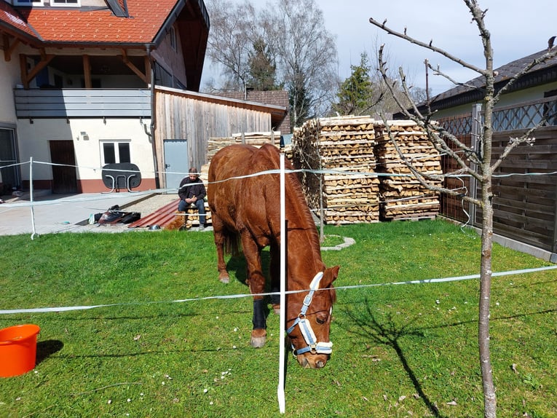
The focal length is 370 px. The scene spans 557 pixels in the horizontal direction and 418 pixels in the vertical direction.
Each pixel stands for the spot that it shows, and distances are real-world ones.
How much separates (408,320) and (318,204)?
6.75 metres

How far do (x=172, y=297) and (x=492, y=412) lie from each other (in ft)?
12.6

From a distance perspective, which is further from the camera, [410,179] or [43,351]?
[410,179]

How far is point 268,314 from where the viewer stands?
14.4 ft

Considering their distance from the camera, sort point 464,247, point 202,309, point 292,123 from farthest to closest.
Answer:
1. point 292,123
2. point 464,247
3. point 202,309

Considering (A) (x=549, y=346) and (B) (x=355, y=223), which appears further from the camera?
(B) (x=355, y=223)

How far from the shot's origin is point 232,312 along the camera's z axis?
4.41m

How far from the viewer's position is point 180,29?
21193 millimetres

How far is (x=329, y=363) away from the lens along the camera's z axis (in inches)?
130

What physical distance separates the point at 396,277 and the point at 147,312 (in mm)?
3414

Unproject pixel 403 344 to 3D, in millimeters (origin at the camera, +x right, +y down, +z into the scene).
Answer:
(1211, 1314, 3575)

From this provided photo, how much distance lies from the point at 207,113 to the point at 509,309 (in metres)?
14.3

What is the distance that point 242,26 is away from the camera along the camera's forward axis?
3716 centimetres

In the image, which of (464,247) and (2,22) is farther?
(2,22)

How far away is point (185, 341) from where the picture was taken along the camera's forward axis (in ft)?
12.4

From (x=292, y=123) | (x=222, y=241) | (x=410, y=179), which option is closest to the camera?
(x=222, y=241)

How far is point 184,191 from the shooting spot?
9283 mm

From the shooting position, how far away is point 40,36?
576 inches

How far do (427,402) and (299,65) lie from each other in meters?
36.9

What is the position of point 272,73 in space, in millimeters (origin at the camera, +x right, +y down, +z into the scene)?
(-591, -13709, 37126)

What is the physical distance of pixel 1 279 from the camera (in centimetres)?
561

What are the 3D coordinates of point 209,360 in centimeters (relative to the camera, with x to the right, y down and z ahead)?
(-65, 141, 344)

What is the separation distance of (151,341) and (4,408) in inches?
50.2
